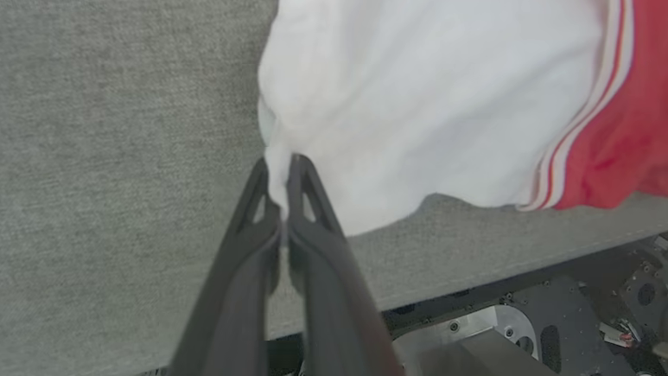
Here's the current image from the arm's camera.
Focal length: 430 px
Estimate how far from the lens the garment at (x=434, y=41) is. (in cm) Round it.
Around 13 centimeters.
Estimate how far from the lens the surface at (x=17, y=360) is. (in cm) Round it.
Around 12 centimeters.
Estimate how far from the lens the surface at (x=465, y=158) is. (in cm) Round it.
Around 15 centimeters.
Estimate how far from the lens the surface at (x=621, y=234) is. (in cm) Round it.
Around 20 centimeters.
